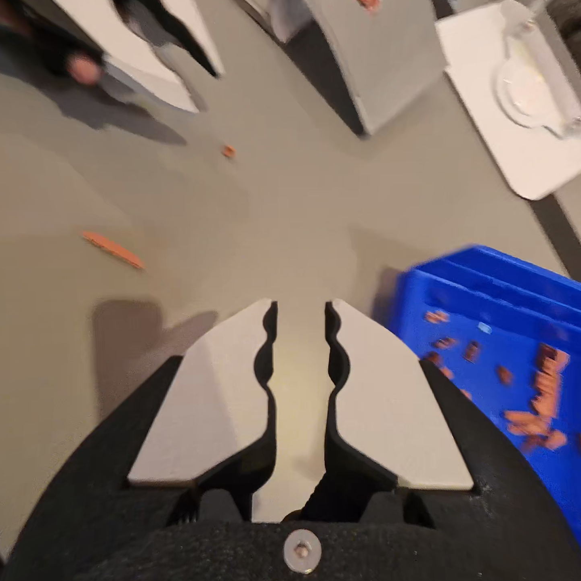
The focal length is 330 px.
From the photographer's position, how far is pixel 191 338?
0.263 m

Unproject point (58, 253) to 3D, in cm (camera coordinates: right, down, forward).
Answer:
(-17.3, -2.4, 25.6)

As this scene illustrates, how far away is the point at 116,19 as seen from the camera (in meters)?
0.215

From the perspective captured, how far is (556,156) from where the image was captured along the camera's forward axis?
0.399 m

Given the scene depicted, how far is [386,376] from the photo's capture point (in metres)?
0.086

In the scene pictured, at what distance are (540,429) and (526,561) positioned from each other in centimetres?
34.9

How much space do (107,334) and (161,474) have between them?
0.724 feet

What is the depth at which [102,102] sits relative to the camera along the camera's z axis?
29.0 cm

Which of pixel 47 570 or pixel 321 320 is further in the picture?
pixel 321 320

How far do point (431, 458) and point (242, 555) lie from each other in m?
0.042

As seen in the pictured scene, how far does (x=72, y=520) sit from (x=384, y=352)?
82 mm

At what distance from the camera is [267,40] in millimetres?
342

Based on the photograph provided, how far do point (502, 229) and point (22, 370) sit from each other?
46.1 centimetres

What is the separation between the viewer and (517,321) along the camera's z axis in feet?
1.001

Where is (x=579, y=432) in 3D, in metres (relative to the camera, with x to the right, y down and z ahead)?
(0.315, 0.158, 0.326)

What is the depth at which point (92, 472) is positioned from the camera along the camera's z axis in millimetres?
62

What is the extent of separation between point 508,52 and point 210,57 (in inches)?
14.53

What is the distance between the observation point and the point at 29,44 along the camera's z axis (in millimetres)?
288

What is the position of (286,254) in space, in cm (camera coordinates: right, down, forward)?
(-0.2, -2.8, 29.8)
